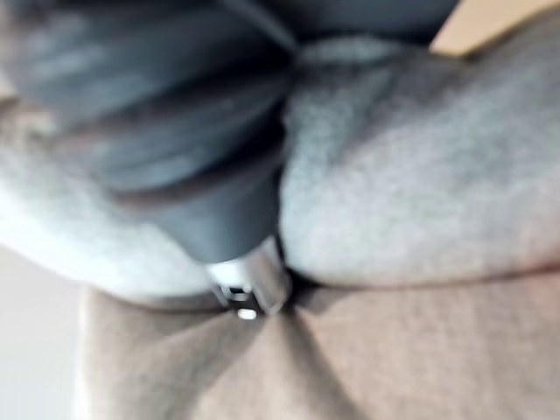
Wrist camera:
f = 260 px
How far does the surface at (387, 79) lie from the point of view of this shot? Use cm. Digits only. 6.2
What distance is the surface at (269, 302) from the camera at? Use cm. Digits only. 8.2
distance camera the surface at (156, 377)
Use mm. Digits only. 77
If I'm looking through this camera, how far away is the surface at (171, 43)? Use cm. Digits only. 3.3
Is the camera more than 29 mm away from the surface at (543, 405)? yep
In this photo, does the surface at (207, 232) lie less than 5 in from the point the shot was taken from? yep
